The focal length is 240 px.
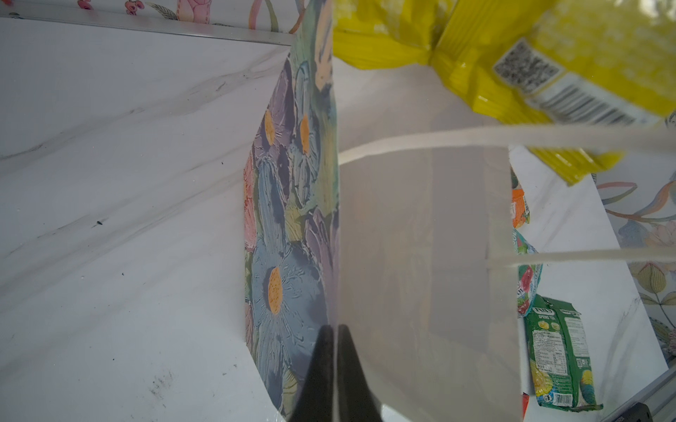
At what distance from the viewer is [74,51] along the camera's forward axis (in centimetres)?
30.9

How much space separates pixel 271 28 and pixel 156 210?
1.142 feet

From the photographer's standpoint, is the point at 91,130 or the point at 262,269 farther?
the point at 91,130

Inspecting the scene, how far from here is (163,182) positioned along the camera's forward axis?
30.4cm

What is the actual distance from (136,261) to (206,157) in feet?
0.472

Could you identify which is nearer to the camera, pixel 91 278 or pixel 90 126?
pixel 91 278

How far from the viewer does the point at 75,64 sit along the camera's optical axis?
1.004 feet

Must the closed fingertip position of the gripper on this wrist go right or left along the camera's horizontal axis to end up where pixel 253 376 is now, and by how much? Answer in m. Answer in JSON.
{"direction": "left", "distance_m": 0.097}

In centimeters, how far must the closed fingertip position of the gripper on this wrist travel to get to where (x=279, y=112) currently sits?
11.3

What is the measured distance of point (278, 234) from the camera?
0.150 m

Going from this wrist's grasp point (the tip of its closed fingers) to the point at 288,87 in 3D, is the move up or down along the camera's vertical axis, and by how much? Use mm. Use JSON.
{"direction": "up", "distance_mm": 107}

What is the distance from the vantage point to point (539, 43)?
0.233ft

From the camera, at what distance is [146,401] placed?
0.252 metres

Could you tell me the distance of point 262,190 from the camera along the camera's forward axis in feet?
0.617

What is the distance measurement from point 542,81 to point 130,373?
1.292ft

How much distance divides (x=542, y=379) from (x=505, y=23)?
1.754 ft

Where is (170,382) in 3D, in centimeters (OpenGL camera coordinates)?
(-18.1, -18.4, -26.2)

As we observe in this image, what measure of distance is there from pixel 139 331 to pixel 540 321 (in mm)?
599

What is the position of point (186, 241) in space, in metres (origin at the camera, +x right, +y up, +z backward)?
(-0.186, -0.043, -0.297)

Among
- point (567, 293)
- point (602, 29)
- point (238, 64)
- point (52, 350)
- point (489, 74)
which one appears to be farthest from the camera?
point (567, 293)

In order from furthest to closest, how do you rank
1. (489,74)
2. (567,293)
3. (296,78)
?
(567,293) > (296,78) > (489,74)

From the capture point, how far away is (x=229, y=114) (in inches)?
13.83

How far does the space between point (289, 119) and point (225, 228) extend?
237 millimetres

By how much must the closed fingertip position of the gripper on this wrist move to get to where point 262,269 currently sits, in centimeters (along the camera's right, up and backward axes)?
(-5.8, 0.2, -9.9)

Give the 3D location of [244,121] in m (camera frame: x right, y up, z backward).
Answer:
(-0.135, 0.117, -0.356)

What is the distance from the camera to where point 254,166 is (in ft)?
0.705

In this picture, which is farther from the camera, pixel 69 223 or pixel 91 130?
pixel 91 130
